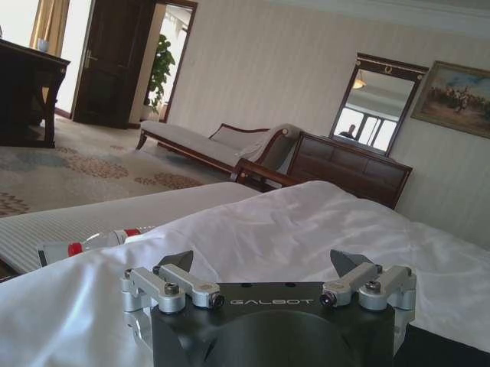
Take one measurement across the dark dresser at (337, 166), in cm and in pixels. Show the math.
Physical size: about 111.8 cm
Edge pixels: (295, 152), (402, 188)
Size in the image = sqrt((402 - 295)^2 + (188 - 152)^2) = 113 px
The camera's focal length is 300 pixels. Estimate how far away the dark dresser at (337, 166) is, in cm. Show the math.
Depth = focal length * physical size / size in the image = 300 * 111.8 / 113 = 296.8 cm
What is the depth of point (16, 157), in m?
2.276
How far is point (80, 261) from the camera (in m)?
0.339
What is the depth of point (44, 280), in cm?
29.8
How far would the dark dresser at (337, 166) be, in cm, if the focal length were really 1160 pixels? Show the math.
Depth = focal length * physical size / size in the image = 1160 * 111.8 / 113 = 1147.7 cm
